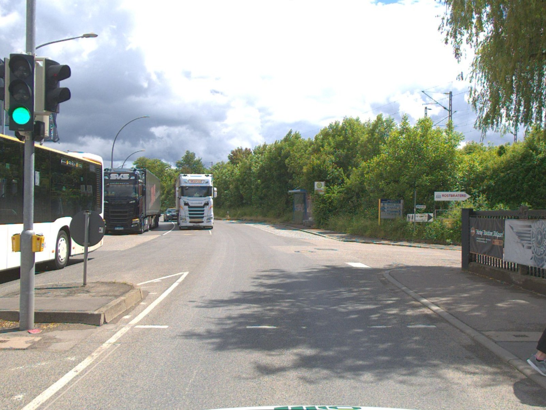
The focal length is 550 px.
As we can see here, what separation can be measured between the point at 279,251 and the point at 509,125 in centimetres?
885

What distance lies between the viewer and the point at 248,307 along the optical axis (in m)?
8.51

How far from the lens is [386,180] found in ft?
109

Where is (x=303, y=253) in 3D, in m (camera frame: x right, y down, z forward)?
(1.06, 1.59, 18.88)

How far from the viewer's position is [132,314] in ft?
26.0

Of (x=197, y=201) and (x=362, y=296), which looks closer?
(x=362, y=296)

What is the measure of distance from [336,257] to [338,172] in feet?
84.9

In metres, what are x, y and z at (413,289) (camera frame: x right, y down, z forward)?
(2.55, 1.46, 9.96)

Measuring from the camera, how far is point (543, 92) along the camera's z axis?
15.3 m

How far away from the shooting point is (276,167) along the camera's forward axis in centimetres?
5855

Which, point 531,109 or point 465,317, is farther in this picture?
point 531,109

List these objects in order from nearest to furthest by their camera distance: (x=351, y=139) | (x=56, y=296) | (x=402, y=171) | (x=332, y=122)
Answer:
(x=56, y=296)
(x=402, y=171)
(x=351, y=139)
(x=332, y=122)

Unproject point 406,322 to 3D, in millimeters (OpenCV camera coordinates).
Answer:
(1798, 1492, 7351)

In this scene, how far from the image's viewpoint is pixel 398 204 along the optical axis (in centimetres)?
3215

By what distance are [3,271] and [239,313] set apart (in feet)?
18.0

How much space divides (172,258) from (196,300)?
8.33 metres

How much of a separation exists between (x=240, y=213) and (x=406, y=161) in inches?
1615

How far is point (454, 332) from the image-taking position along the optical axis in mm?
6678

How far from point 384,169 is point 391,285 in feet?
73.2

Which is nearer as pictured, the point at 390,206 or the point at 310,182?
the point at 390,206

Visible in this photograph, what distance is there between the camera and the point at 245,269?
46.0ft

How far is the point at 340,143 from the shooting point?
4496cm

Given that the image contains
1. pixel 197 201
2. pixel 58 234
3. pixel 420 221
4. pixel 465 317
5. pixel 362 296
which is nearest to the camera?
pixel 465 317
